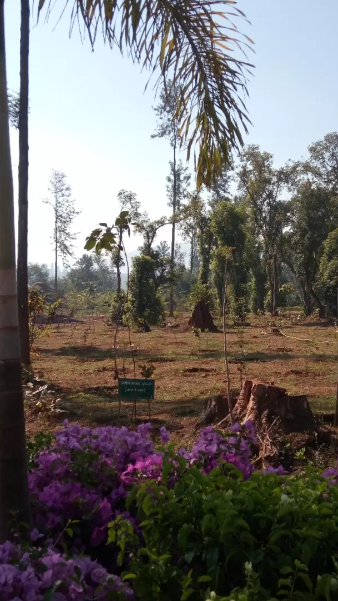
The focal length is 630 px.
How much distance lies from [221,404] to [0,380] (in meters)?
3.77

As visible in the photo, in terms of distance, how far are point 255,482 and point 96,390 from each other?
23.2 ft

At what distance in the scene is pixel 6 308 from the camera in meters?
2.46

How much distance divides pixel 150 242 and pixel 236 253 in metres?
5.27

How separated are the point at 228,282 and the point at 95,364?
47.7 feet

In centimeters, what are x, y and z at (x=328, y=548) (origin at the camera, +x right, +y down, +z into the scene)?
(49, 76, 193)

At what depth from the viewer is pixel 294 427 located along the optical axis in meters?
5.41

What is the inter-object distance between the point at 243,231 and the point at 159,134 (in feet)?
34.7

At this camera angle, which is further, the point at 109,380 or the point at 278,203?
the point at 278,203

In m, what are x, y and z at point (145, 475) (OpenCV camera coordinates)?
(-0.10, 0.76, 2.74)

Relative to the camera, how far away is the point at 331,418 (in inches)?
261

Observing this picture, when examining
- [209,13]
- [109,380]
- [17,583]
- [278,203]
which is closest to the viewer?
[17,583]

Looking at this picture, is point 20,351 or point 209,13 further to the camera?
point 209,13

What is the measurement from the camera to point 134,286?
834 inches

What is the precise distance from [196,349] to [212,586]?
499 inches

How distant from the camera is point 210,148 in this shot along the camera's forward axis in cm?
319

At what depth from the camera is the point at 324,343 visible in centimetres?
1498

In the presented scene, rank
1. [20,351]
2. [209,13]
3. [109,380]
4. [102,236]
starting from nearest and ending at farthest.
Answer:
[20,351] < [209,13] < [102,236] < [109,380]

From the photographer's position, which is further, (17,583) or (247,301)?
(247,301)

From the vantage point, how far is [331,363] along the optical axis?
11274mm

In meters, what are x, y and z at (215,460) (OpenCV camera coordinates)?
(0.21, 0.73, 2.88)

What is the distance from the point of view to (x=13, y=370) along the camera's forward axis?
2.45 m

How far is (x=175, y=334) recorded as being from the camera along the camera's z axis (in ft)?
63.9
